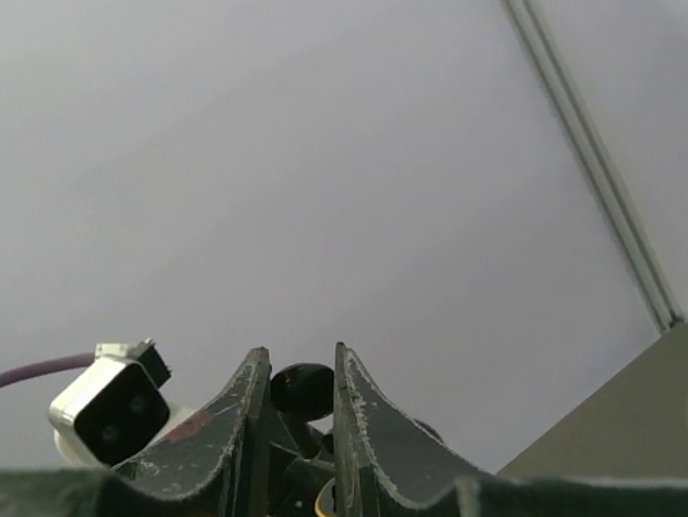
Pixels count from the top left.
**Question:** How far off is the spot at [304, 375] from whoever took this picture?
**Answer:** ~14.5 centimetres

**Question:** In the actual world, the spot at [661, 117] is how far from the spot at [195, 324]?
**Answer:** ~62.4 centimetres

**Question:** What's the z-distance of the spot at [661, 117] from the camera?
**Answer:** ~71.6 centimetres

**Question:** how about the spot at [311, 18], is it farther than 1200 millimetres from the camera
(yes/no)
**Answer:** no

